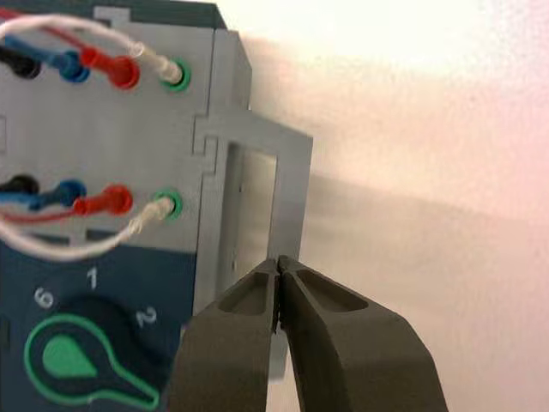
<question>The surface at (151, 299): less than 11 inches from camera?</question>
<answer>Yes.</answer>
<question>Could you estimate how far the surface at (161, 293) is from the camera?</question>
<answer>Estimated at 176 millimeters.</answer>
